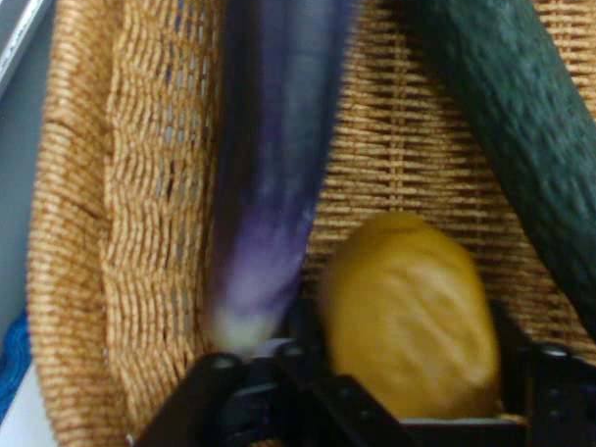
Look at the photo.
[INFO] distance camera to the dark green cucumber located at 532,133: 6.9 inches.
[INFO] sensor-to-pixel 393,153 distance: 8.7 inches.
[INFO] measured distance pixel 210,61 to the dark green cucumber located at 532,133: 4.4 inches.
